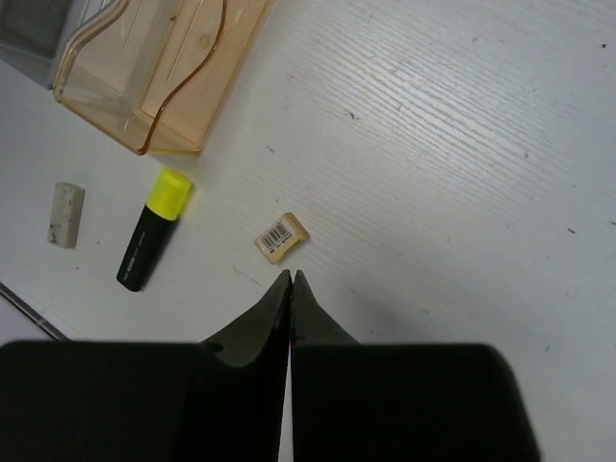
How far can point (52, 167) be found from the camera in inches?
13.00

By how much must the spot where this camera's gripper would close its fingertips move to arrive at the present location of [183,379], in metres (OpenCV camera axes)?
(-0.005, -0.004, -0.115)

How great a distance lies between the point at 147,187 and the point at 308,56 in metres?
0.161

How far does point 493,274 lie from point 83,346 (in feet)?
0.800

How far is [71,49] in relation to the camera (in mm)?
234

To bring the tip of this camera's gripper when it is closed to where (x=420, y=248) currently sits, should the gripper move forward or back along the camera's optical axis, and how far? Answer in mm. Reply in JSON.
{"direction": "forward", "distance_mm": 98}

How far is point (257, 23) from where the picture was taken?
26.2cm

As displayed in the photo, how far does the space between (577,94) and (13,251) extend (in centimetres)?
46.8

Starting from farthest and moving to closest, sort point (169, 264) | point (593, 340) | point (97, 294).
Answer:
1. point (97, 294)
2. point (169, 264)
3. point (593, 340)

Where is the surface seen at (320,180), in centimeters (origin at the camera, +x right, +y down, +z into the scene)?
(0.8, -3.9, 26.2)

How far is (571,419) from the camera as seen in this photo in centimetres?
23.2

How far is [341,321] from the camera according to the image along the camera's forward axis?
0.882 ft

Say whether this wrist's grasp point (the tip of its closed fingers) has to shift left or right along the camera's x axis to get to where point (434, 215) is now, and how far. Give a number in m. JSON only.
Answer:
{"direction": "right", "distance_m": 0.088}

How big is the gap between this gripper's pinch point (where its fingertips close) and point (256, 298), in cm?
14.4

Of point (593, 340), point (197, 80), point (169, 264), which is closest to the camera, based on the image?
point (593, 340)

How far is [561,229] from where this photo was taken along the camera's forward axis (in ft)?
0.728

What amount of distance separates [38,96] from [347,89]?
0.274 m

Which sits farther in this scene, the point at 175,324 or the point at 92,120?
the point at 175,324

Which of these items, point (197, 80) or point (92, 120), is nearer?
point (92, 120)

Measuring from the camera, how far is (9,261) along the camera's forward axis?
0.360 m

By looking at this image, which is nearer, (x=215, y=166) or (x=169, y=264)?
(x=215, y=166)

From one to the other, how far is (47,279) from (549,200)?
1.347 feet

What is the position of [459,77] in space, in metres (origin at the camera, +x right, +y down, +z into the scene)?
(0.093, -0.098, 0.229)

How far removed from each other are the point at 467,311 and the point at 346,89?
0.165 meters

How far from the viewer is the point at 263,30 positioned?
0.858 feet

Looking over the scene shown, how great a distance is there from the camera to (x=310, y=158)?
0.860 feet

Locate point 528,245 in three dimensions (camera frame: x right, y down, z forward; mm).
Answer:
(135, 6, 228)
